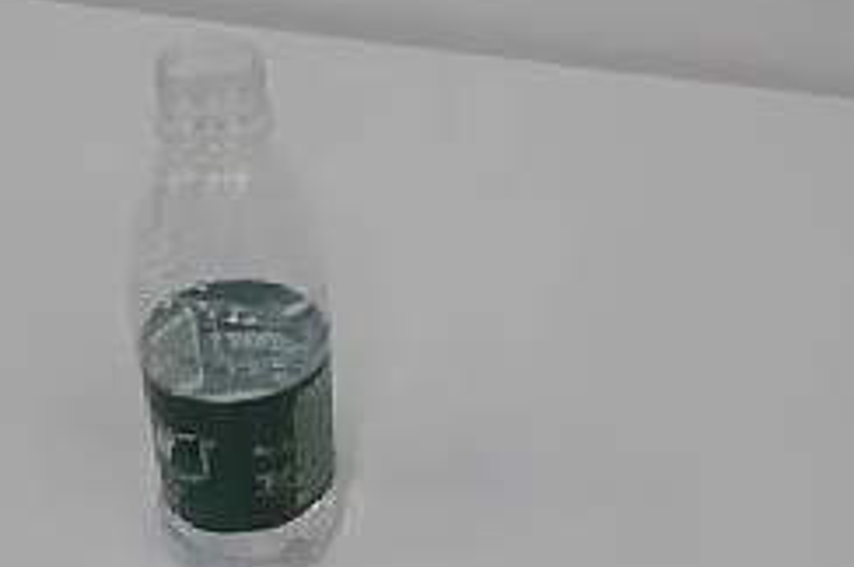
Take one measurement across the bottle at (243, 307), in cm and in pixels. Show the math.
Real span: about 5.7 cm
Edges: (136, 321), (327, 297)
Span in pixels = sqrt((327 - 136)^2 + (321 - 297)^2) = 193 px
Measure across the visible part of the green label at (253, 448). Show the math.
Real span: about 5.4 cm
Edges: (158, 460), (332, 439)
Span in pixels = sqrt((332 - 158)^2 + (460 - 439)^2) = 175 px
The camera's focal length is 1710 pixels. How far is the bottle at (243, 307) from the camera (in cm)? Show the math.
Distance from the camera = focal length * real span / span in pixels = 1710 * 5.7 / 193 = 50.5 cm
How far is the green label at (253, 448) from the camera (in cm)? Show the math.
Distance from the camera = focal length * real span / span in pixels = 1710 * 5.4 / 175 = 52.8 cm
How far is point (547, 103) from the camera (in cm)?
76.9
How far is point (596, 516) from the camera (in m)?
0.583
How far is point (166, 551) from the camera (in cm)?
56.0
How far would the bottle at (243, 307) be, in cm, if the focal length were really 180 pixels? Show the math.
Distance from the camera = focal length * real span / span in pixels = 180 * 5.7 / 193 = 5.3 cm
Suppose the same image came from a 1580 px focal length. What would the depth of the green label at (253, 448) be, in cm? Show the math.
Distance from the camera = focal length * real span / span in pixels = 1580 * 5.4 / 175 = 48.8 cm
